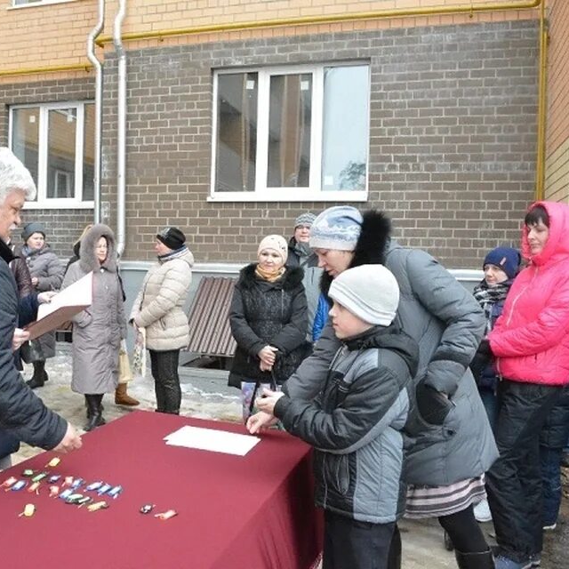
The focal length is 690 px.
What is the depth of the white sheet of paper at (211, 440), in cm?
256.4
